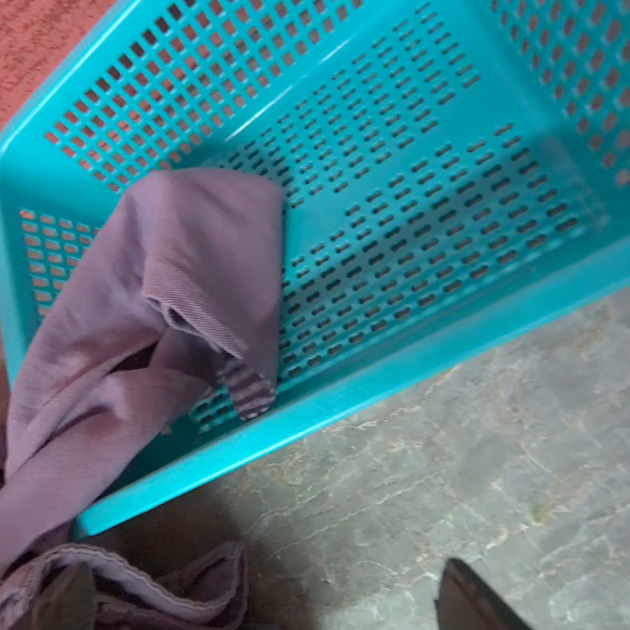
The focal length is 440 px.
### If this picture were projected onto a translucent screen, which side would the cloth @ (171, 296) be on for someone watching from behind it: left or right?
right

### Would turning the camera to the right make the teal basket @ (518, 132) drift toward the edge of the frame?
no

